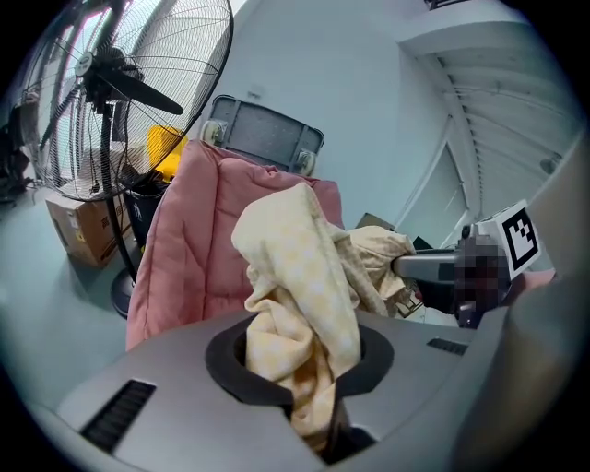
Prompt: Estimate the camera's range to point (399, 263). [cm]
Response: Depth: 14.0 cm.

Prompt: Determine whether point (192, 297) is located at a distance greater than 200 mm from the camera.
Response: yes

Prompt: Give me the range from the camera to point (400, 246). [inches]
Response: I'd say 5.7 in.

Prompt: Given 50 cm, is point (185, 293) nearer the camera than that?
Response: yes

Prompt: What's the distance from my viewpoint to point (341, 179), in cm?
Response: I'd say 117.4 cm.

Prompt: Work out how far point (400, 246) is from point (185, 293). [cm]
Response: Just about 44.5 cm.

